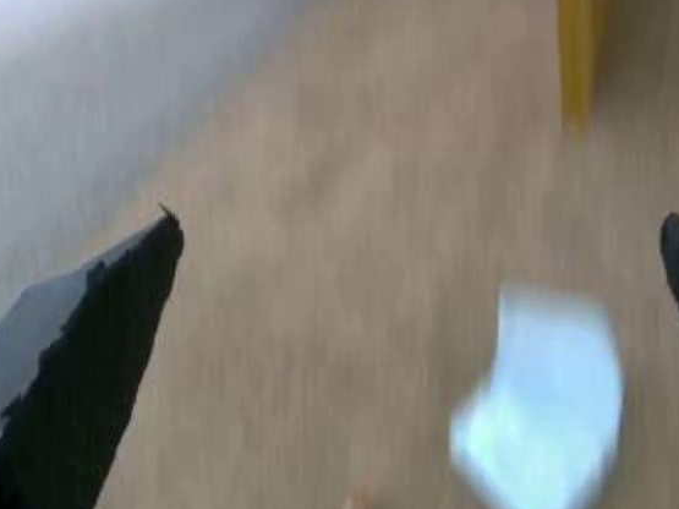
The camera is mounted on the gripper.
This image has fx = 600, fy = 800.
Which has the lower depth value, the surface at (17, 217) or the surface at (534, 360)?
surface at (534, 360)

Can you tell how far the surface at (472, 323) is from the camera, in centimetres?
44.5

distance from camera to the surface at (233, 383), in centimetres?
47.7

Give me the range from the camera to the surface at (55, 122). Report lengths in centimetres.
100.2

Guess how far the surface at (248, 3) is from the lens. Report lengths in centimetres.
119.5

